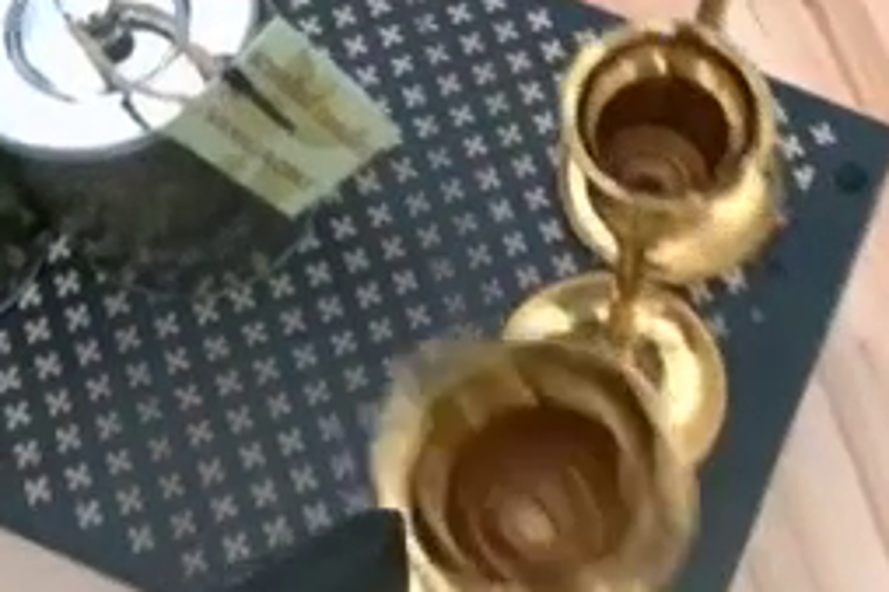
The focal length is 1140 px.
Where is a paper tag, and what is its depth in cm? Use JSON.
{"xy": [285, 127], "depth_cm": 25.4}
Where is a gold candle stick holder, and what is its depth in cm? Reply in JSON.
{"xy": [666, 103], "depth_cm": 18.6}
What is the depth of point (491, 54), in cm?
35.9
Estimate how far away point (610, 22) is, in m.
0.365
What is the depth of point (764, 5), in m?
0.526
